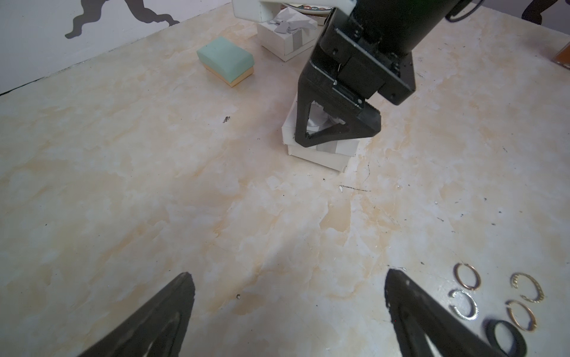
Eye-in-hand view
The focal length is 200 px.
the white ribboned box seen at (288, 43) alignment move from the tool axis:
0.1 cm to the right and 11.3 cm up
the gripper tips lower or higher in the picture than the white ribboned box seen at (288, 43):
lower
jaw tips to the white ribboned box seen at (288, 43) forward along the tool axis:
31.5 cm
